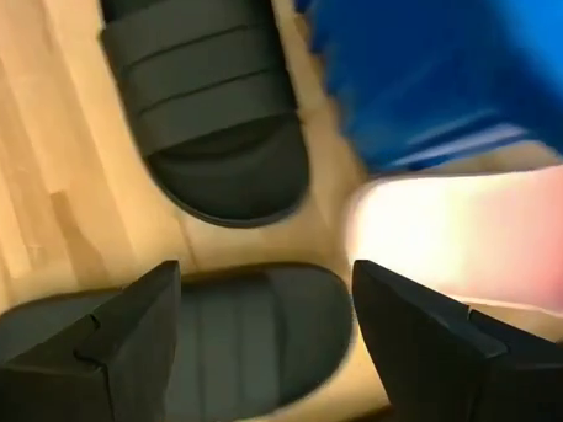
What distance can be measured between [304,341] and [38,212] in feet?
0.668

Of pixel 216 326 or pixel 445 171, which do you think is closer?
pixel 216 326

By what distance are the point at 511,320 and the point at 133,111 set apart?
295 mm

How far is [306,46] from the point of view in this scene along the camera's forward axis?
0.289m

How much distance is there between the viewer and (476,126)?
0.155 metres

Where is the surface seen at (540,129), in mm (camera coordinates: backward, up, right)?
(-104, 20, 62)

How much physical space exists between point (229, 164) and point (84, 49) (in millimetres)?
138

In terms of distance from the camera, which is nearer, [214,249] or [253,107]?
[253,107]

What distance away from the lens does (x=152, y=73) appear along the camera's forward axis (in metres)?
0.223

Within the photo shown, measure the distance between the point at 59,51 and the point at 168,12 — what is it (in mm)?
113

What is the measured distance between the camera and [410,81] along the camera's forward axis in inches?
6.84

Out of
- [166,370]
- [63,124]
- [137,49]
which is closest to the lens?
[166,370]

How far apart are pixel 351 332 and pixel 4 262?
0.245 meters

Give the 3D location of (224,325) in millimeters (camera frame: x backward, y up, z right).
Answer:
(-235, -67, -34)

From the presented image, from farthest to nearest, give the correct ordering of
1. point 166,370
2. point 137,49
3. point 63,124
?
point 63,124
point 137,49
point 166,370

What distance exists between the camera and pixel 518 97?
101 millimetres

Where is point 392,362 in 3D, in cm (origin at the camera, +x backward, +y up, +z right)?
(-9.0, -3.3, 2.4)

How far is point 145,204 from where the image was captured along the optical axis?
27.5 cm

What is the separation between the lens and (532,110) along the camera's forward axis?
0.100 metres

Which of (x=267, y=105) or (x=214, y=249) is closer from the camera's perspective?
(x=267, y=105)

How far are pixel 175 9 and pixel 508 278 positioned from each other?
0.283m

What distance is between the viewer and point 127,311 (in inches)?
2.76

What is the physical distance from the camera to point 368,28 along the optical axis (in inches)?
7.65
